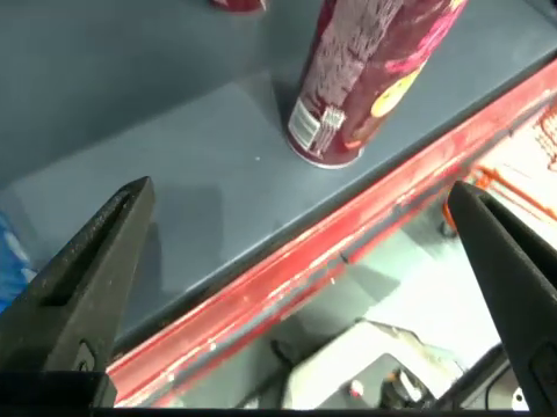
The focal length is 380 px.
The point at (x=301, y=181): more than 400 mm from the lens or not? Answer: No
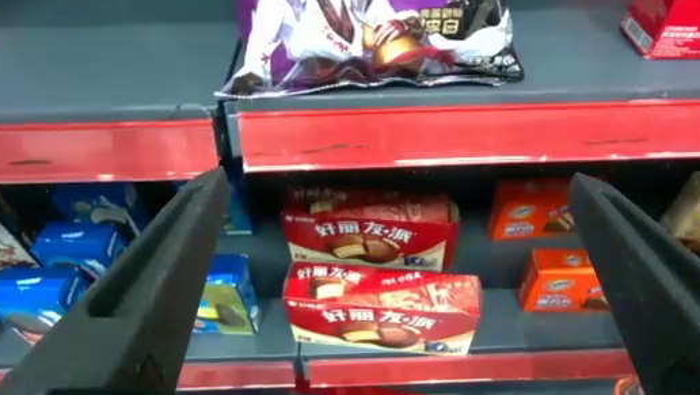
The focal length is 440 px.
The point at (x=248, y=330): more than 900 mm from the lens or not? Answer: No
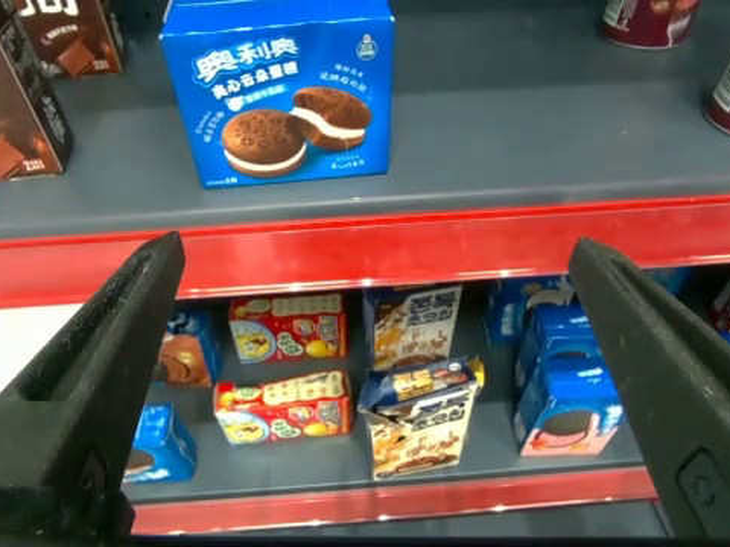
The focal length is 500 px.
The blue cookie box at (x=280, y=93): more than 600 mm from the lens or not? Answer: No
